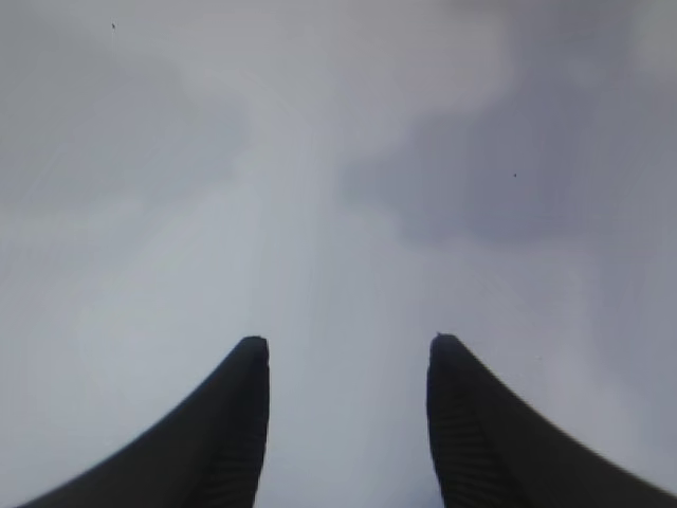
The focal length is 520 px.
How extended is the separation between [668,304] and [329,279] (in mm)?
179

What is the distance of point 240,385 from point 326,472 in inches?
7.96

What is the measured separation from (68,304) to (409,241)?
0.172 m

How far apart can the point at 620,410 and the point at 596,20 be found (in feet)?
0.663

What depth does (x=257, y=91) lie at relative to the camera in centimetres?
25.5

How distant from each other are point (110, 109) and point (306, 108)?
0.094 m

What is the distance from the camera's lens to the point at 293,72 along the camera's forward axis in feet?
0.839

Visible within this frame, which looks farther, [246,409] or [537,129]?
[537,129]

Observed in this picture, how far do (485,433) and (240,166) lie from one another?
7.93 inches

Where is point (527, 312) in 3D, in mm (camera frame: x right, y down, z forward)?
(98, 39, 272)

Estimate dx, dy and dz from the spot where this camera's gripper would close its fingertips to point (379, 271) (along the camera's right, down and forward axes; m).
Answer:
(0.018, -0.018, 0.146)

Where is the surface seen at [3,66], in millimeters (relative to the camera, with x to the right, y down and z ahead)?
(-157, -80, 247)

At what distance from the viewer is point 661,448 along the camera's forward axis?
28.2 centimetres

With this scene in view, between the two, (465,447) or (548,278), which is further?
(548,278)

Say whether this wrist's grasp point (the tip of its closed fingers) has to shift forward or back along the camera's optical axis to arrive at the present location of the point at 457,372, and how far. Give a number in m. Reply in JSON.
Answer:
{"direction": "back", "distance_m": 0.021}

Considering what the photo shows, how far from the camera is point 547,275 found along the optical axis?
271 mm

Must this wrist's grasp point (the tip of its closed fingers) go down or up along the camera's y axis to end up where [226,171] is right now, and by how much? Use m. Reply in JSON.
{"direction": "up", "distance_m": 0.067}

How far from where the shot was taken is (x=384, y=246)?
0.869 ft

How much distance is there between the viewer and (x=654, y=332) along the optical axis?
0.910ft

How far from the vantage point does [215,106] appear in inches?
10.02

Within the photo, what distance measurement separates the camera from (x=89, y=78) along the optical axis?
0.250 meters

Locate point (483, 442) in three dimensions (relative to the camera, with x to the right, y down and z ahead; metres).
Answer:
(0.022, 0.032, 0.081)

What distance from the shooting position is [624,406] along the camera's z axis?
27.9 centimetres

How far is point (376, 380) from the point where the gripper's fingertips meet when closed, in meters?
0.155
